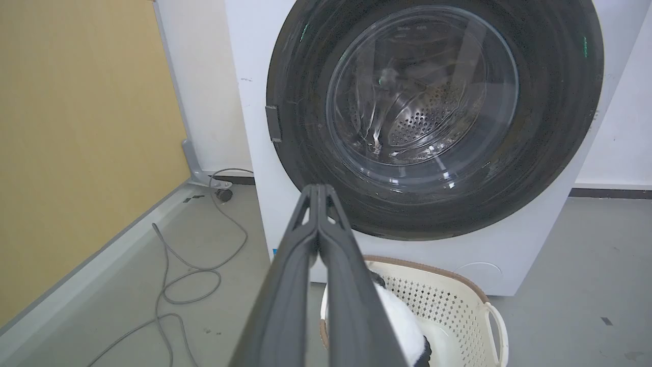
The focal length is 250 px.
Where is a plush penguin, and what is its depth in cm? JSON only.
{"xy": [413, 342], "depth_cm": 43.3}
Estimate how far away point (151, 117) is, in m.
0.88
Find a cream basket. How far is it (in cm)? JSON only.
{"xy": [446, 301], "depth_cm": 53.4}
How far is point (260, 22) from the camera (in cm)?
37.8
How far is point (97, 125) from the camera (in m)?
0.70
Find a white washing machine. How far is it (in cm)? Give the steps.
Pixel: (426, 102)
Endpoints: (249, 147), (588, 147)
Apparent size = 588 - 249 = 339 px
True size: about 59.1 cm
Depth = focal length * true size / apparent size = 250 * 59.1 / 339 = 43.6 cm
